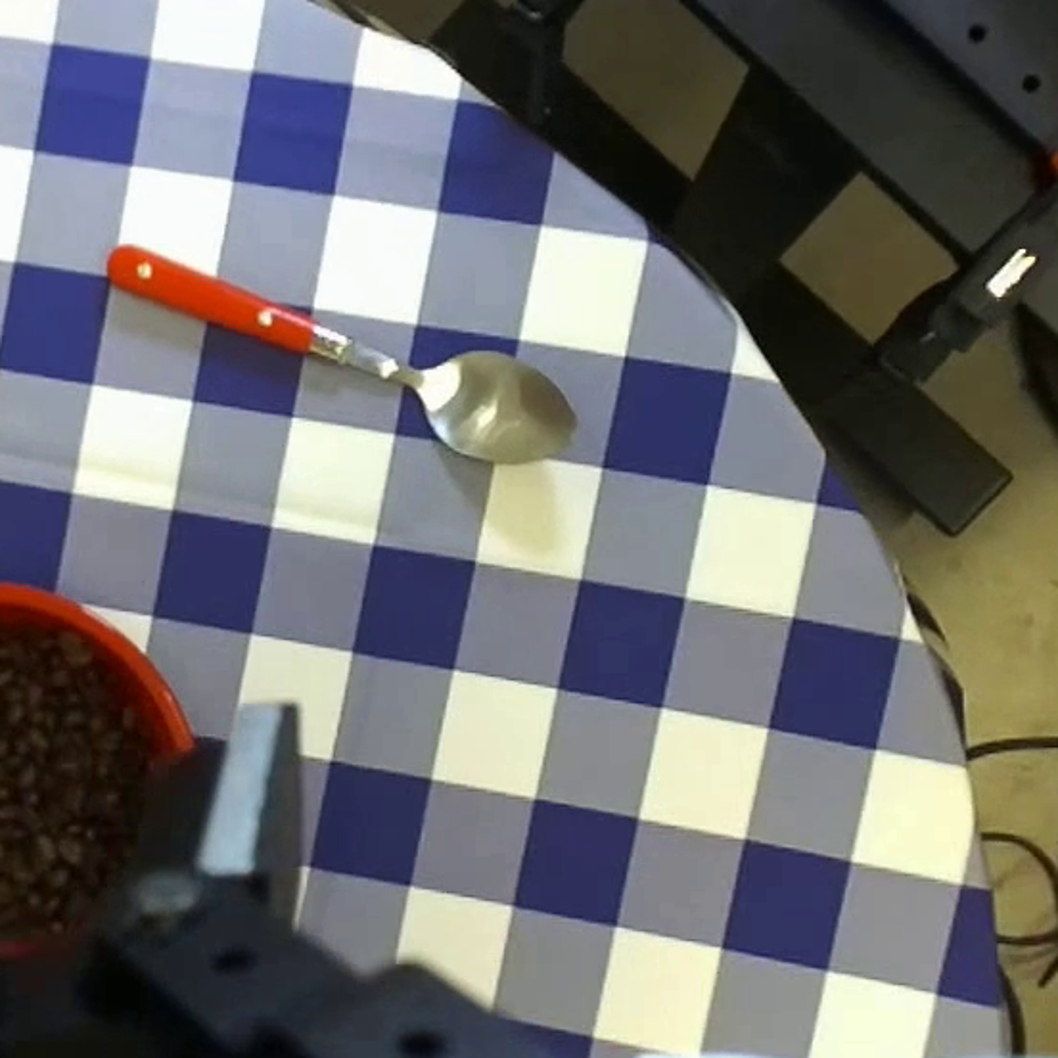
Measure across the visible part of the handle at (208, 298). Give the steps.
Real span ≈ 8.6 cm
Edge pixels: (110, 261), (312, 338)
Apparent span = √((312 − 110)² + (338 − 261)²) = 216 px
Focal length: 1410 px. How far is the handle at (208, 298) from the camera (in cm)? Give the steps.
Depth = focal length × real span ÷ apparent span = 1410 × 8.6 ÷ 216 = 56.1 cm
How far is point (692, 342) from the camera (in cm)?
53.6
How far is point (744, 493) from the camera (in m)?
0.537
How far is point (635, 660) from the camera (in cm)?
54.3
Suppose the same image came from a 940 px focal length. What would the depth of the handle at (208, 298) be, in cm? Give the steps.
Depth = focal length × real span ÷ apparent span = 940 × 8.6 ÷ 216 = 37.4 cm
